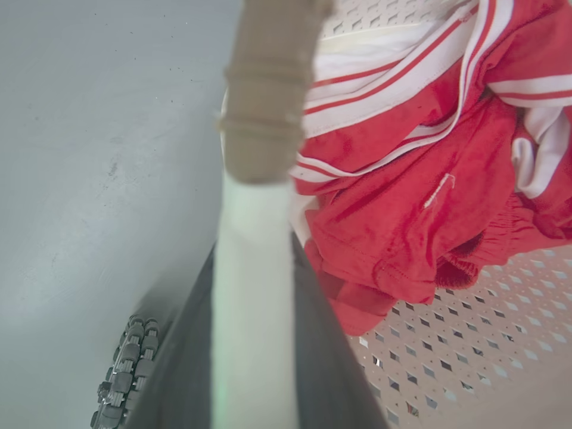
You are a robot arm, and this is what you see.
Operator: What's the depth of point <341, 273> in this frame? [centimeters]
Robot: 23.4 cm or so.
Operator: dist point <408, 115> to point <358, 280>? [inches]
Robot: ~5.0 in
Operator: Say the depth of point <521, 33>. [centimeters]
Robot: I'd say 15.9 cm.
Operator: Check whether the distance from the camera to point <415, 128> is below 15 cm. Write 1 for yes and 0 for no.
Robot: 0
